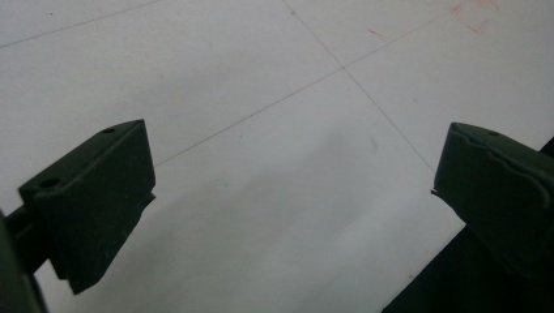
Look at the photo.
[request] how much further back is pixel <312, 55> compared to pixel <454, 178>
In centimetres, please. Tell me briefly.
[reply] Depth difference is 9.2 cm.
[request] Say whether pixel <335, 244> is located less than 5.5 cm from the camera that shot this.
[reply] Nope
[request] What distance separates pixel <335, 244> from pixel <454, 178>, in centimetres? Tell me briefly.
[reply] Around 6.5 cm, point to point.
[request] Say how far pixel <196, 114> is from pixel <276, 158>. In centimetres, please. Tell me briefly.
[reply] Around 4.6 cm.
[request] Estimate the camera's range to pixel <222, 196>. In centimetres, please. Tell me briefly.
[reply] That's 12.9 cm.
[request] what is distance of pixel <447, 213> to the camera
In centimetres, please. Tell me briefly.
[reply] Close to 14.5 cm.
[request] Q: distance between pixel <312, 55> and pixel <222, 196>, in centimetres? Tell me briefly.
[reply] Around 10.1 cm.
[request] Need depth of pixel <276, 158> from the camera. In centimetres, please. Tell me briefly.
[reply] It's about 14.1 cm away.
